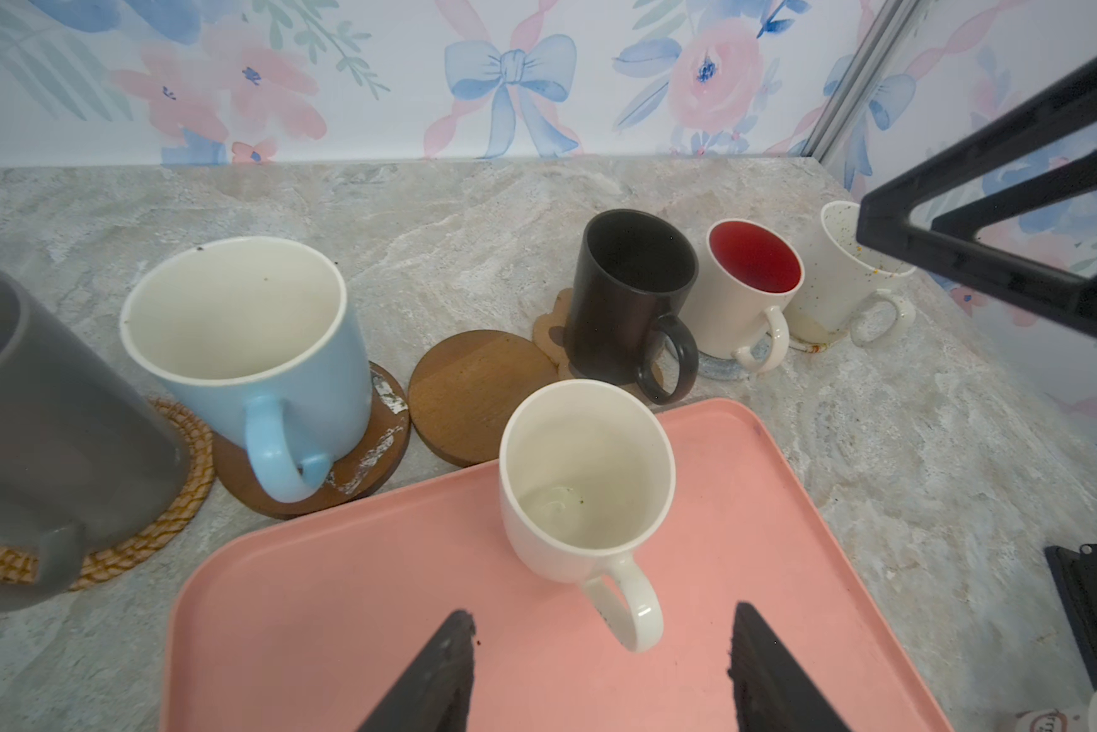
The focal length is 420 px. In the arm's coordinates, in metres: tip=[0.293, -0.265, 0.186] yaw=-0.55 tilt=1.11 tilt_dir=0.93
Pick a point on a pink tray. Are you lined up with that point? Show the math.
Pink tray: pixel (312, 608)
Going straight down, the gripper lands at: (529, 688)
Gap right in the image ≈ -0.120 m
Gap up in the image ≈ 0.033 m
Image right, in the arm's axes = (cos(yaw), sin(yaw)) = (cos(-0.55), sin(-0.55)) = (0.853, -0.523)
Image up, in the arm's axes = (-sin(yaw), cos(yaw)) = (0.523, 0.853)
Move = gap right * image right + gap up * image up = -0.120 * (0.853, -0.523) + 0.033 * (0.523, 0.853) = (-0.085, 0.091) m
New position = tip + move = (0.293, -0.265) + (-0.085, 0.091) = (0.208, -0.174) m
Distance to move = sqrt((-0.085)^2 + 0.091^2) = 0.125 m
Lined up (within 0.02 m)? 0.125 >= 0.02, so no
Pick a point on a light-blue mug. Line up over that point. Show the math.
Light-blue mug: pixel (237, 316)
Going straight down, the gripper lands at: (529, 688)
Gap right in the image ≈ -0.172 m
Gap up in the image ≈ 0.146 m
Image right, in the arm's axes = (cos(yaw), sin(yaw)) = (cos(-0.55), sin(-0.55)) = (0.853, -0.523)
Image up, in the arm's axes = (-sin(yaw), cos(yaw)) = (0.523, 0.853)
Move = gap right * image right + gap up * image up = -0.172 * (0.853, -0.523) + 0.146 * (0.523, 0.853) = (-0.070, 0.214) m
New position = tip + move = (0.293, -0.265) + (-0.070, 0.214) = (0.223, -0.051) m
Distance to move = sqrt((-0.070)^2 + 0.214^2) = 0.225 m
Lined up before the move (within 0.02 m)? 0.225 >= 0.02, so no
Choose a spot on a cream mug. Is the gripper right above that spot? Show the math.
Cream mug: pixel (586, 450)
Going straight down, the gripper lands at: (529, 688)
Gap right in the image ≈ 0.019 m
Gap up in the image ≈ 0.107 m
Image right, in the arm's axes = (cos(yaw), sin(yaw)) = (cos(-0.55), sin(-0.55)) = (0.853, -0.523)
Image up, in the arm's axes = (-sin(yaw), cos(yaw)) = (0.523, 0.853)
Move = gap right * image right + gap up * image up = 0.019 * (0.853, -0.523) + 0.107 * (0.523, 0.853) = (0.072, 0.081) m
New position = tip + move = (0.293, -0.265) + (0.072, 0.081) = (0.365, -0.184) m
Distance to move = sqrt(0.072^2 + 0.081^2) = 0.108 m
Lined up (within 0.02 m)? 0.108 >= 0.02, so no
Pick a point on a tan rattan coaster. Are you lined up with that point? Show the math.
Tan rattan coaster: pixel (107, 563)
Going straight down, the gripper lands at: (529, 688)
Gap right in the image ≈ -0.223 m
Gap up in the image ≈ 0.050 m
Image right, in the arm's axes = (cos(yaw), sin(yaw)) = (cos(-0.55), sin(-0.55)) = (0.853, -0.523)
Image up, in the arm's axes = (-sin(yaw), cos(yaw)) = (0.523, 0.853)
Move = gap right * image right + gap up * image up = -0.223 * (0.853, -0.523) + 0.050 * (0.523, 0.853) = (-0.164, 0.159) m
New position = tip + move = (0.293, -0.265) + (-0.164, 0.159) = (0.129, -0.106) m
Distance to move = sqrt((-0.164)^2 + 0.159^2) = 0.228 m
Lined up (within 0.02 m)? 0.228 >= 0.02, so no
